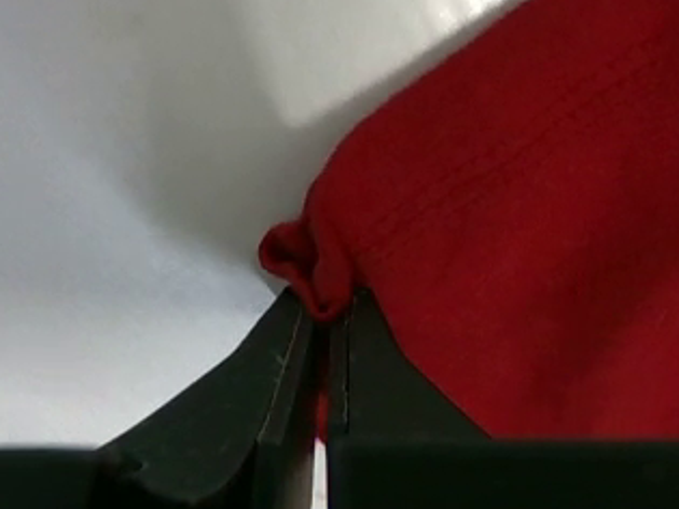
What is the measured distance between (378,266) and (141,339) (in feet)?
0.152

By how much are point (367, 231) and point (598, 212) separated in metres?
0.039

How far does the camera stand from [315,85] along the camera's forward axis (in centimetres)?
13.0

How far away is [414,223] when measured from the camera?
0.137 metres

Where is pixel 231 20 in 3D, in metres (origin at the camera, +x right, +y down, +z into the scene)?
(-0.016, -0.035, 0.123)

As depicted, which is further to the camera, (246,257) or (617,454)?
(246,257)

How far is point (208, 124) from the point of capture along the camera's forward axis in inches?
5.20

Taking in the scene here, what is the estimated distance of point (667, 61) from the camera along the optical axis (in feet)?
0.420

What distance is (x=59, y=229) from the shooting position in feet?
0.461

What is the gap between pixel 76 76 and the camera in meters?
0.126

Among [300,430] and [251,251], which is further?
[251,251]

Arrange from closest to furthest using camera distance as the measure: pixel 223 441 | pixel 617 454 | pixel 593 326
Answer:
pixel 617 454 → pixel 223 441 → pixel 593 326

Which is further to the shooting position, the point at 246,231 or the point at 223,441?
the point at 246,231

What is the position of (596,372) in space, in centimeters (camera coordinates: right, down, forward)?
(4.7, 2.1, 15.3)

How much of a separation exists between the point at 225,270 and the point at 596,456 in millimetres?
117

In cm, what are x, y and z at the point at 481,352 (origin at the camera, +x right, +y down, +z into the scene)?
(2.5, 1.7, 15.0)

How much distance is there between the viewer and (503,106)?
130 mm

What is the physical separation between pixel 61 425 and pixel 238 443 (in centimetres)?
9.4

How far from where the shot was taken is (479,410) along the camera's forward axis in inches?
6.11

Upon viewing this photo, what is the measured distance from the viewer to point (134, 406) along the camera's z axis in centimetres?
16.2

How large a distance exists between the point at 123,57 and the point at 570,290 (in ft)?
0.276

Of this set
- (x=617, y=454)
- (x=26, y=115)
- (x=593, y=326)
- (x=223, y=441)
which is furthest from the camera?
(x=593, y=326)

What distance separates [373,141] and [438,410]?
2.20 inches
